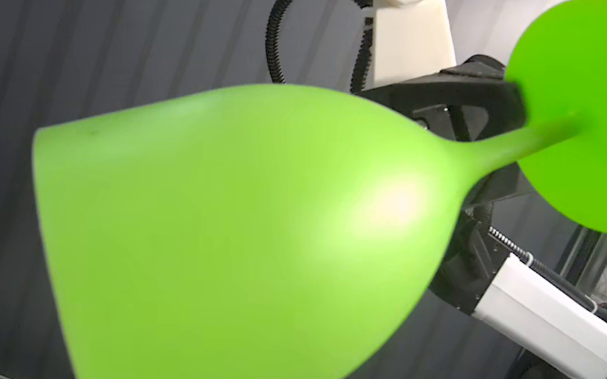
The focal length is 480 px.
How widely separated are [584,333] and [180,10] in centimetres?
58.6

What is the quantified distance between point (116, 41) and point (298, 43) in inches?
10.45

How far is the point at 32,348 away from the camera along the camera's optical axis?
74.2cm

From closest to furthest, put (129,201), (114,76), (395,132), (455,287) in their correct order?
(129,201) → (395,132) → (455,287) → (114,76)

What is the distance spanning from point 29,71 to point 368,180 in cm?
70.8

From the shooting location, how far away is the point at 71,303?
0.263 ft

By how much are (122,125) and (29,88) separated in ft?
2.234

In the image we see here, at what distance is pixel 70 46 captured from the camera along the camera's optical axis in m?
0.656

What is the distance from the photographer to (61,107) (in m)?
0.672

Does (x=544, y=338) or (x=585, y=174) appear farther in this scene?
(x=544, y=338)

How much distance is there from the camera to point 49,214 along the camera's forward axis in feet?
0.273

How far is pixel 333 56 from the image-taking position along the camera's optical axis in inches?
27.67

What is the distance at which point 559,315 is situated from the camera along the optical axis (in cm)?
42.5

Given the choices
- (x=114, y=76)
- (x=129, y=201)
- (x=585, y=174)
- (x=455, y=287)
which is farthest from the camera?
(x=114, y=76)

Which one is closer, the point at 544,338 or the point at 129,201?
the point at 129,201

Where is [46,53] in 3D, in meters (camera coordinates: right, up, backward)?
(-0.378, 0.186, -0.654)

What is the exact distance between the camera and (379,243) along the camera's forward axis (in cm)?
10.8

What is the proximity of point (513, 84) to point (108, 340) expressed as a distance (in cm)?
17.1

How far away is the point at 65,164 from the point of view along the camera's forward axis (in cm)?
9.0

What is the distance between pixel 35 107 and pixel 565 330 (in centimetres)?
69.3

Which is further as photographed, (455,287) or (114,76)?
(114,76)

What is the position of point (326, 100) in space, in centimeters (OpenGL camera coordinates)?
(0.5, 2.1, -11.9)

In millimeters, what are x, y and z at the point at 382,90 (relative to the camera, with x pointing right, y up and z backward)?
(39, 49, -252)
